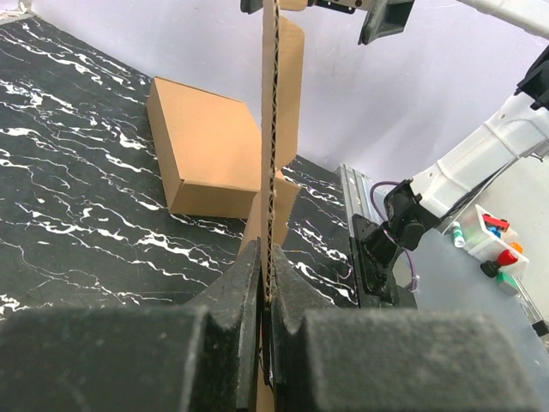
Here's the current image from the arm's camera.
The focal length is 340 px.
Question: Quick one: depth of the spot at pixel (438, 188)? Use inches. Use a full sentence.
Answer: The estimated depth of the spot at pixel (438, 188) from the camera is 19.9 in.

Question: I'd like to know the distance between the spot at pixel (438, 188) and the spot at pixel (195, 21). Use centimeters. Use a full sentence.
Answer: The actual distance between the spot at pixel (438, 188) and the spot at pixel (195, 21) is close to 55.6 cm.

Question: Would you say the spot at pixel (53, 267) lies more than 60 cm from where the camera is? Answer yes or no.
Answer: No

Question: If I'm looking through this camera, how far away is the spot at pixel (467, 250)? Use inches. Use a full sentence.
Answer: The estimated depth of the spot at pixel (467, 250) from the camera is 33.7 in.

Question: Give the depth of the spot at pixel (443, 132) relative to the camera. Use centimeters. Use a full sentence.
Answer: From the lens, the spot at pixel (443, 132) is about 78.7 cm away.

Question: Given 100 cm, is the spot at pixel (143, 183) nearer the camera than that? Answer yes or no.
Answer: Yes

